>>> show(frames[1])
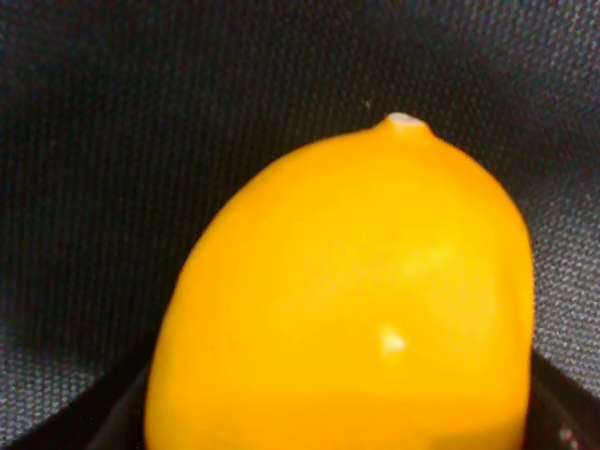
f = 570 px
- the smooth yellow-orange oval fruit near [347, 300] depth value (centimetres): 7.3
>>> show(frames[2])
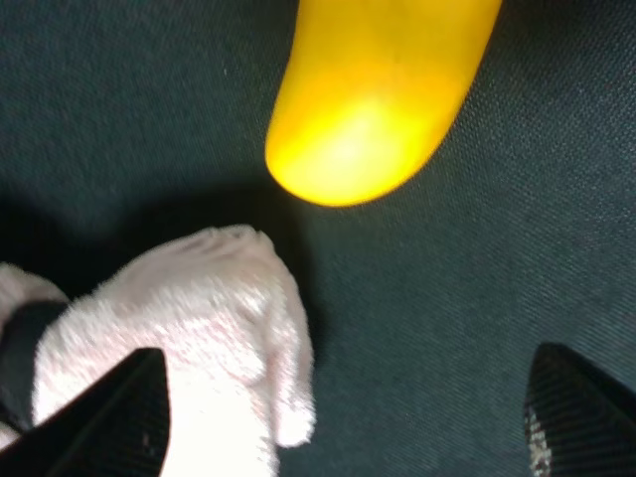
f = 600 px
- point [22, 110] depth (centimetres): 25.4
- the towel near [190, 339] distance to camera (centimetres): 20.3
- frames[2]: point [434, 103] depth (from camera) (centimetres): 18.6
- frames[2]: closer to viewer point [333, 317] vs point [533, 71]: point [533, 71]
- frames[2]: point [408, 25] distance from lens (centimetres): 17.3
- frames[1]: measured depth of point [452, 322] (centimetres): 7.4
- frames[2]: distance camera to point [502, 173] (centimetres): 23.5
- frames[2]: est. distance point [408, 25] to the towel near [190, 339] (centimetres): 12.1
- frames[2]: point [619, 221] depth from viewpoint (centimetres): 23.5
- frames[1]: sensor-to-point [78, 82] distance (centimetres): 10.6
